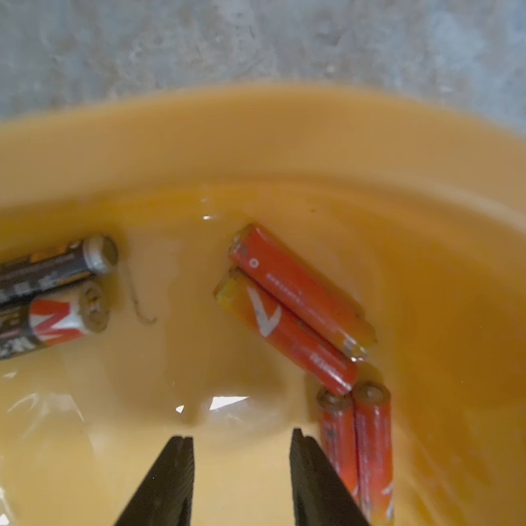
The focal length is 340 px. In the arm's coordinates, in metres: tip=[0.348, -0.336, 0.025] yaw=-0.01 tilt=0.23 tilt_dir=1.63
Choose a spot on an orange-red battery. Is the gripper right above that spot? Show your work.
Orange-red battery: pixel (242, 297)
Spot straight below the gripper: (246, 430)
Error right in the image ≈ -0.001 m
Error up in the image ≈ 0.042 m
Image right, in the arm's axes = (cos(yaw), sin(yaw)) = (cos(-0.01), sin(-0.01)) = (1.000, -0.010)
Image up, in the arm's axes = (-sin(yaw), cos(yaw)) = (0.010, 1.000)
Move = error right × image right + error up × image up = -0.001 × (1.000, -0.010) + 0.042 × (0.010, 1.000) = (-0.001, 0.042) m
Goal = tip + move = (0.348, -0.336) + (-0.001, 0.042) = (0.347, -0.294) m
Distance to move = √((-0.001)² + 0.042²) = 0.042 m
Lined up (within 0.02 m)? 0.042 ≥ 0.02, so no
